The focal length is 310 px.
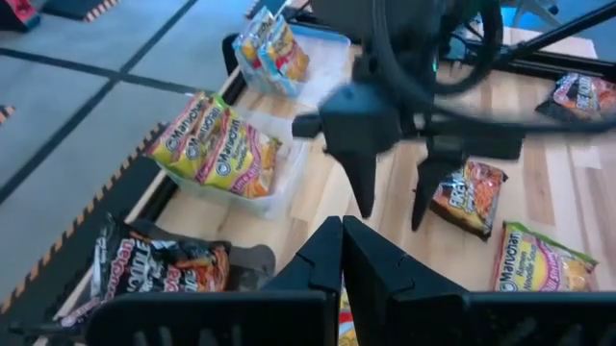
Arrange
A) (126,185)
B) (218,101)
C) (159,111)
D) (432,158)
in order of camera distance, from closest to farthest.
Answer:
(432,158), (218,101), (126,185), (159,111)

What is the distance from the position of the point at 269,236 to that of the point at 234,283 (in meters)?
0.083

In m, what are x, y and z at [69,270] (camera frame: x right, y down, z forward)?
(-0.955, 0.376, 1.220)

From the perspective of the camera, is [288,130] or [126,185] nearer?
[288,130]

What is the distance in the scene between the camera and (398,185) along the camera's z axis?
1.673 feet

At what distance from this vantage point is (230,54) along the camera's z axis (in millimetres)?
709

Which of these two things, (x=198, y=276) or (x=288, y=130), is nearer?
(x=198, y=276)

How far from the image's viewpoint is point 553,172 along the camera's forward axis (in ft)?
1.709

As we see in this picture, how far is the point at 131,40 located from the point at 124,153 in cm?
99.3

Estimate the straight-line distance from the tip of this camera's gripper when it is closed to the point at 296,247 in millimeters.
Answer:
350

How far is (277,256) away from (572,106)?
0.595 meters

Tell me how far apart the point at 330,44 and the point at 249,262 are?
0.549 m

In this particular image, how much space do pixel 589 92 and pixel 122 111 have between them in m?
1.942

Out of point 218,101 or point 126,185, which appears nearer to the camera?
point 218,101

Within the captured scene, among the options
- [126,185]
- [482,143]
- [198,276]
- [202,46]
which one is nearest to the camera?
[482,143]

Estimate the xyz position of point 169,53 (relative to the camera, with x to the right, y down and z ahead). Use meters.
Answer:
(-0.907, -0.791, 1.993)

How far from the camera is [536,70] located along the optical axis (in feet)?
2.185

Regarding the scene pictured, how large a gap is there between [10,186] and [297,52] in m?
1.624

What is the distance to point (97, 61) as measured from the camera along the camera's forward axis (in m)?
1.948

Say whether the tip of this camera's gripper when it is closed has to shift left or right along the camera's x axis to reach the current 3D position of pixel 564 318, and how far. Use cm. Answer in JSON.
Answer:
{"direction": "right", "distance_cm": 1.9}

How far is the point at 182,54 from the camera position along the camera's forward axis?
6.515 feet

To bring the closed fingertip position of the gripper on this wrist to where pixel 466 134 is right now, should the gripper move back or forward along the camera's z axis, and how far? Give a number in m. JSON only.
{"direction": "forward", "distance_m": 0.103}

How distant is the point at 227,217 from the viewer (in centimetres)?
47.5

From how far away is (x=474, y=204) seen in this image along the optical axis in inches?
17.06

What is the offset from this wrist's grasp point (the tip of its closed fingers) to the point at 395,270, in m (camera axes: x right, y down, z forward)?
(0.008, 0.001, -0.043)

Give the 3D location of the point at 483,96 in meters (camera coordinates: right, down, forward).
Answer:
(0.357, -0.164, 0.638)

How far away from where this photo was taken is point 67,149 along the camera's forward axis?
5.127ft
